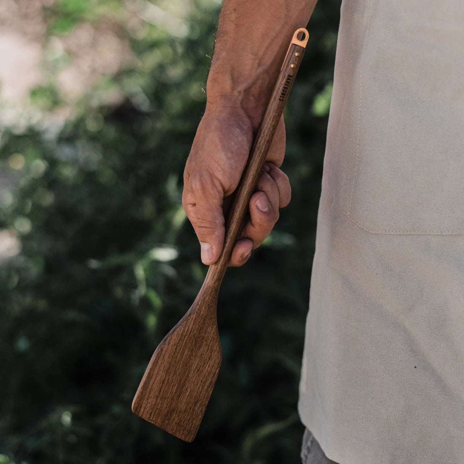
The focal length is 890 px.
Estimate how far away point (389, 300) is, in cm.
68.9
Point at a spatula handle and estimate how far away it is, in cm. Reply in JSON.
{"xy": [258, 154], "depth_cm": 70.5}
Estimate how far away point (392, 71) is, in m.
0.67
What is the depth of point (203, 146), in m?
0.71
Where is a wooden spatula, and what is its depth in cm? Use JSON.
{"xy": [199, 331], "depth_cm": 71.3}
